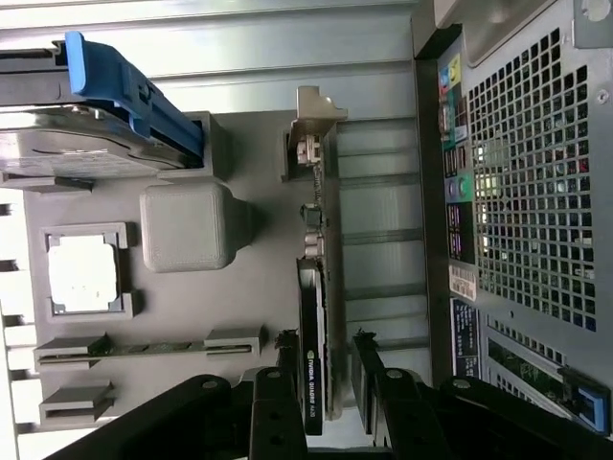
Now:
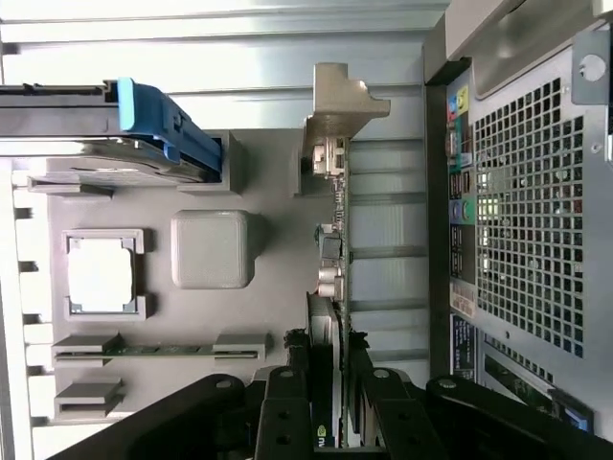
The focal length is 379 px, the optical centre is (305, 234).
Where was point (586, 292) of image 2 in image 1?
[597, 260]
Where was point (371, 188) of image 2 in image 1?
[361, 170]
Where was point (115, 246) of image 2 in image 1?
[97, 242]
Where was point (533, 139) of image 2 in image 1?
[531, 100]
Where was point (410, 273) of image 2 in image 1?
[406, 258]
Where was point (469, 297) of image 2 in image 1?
[470, 279]
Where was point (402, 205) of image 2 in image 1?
[395, 187]
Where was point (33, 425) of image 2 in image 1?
[18, 432]
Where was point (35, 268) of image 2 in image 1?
[15, 268]
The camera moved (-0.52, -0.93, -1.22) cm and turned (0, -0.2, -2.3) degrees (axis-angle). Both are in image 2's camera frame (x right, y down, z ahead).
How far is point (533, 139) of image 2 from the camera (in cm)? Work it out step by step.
Match in image 1: (531, 100)
Lens distortion: small
Without the rotation = (531, 100) rotated by (0, 0.2, 2.3) degrees = (538, 109)
Parallax in y = 109 - 139 = -30 px
Pixels from centre = 109 - 234 = -125 px
Depth = (focal length · move down - pixels from centre · move ahead) / parallax = (379 · (-0.93) - (-125) · (-1.22)) / (-30) = (-352.47 - 152.5) / (-30) = -504.97 / (-30) = 16.8 cm
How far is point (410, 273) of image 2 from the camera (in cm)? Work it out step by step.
Match in image 1: (406, 258)
Lens distortion: small
Without the rotation = (406, 258) rotated by (0, 0.2, 2.3) degrees = (406, 262)
Parallax in y = 262 - 273 = -11 px
Pixels from centre = 262 - 234 = 28 px
Depth = (focal length · move down - pixels from centre · move ahead) / parallax = (379 · (-0.93) - 28 · (-1.22)) / (-11) = (-352.47 - (-34.16)) / (-11) = -318.31 / (-11) = 28.9 cm
